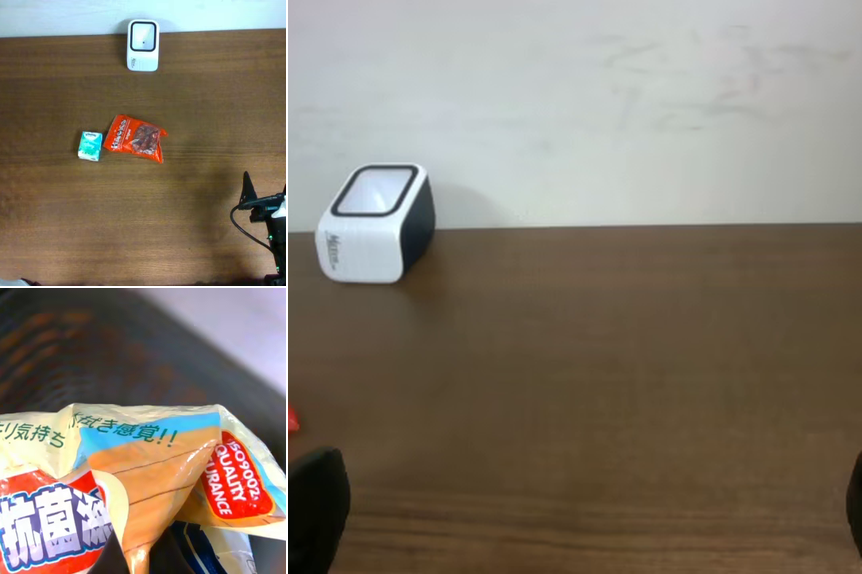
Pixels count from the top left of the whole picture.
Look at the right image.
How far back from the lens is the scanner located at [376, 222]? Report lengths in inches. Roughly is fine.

The camera is 20 inches from the scanner located at [376, 222].

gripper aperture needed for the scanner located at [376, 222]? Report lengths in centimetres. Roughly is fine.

Best guess: 12 centimetres.

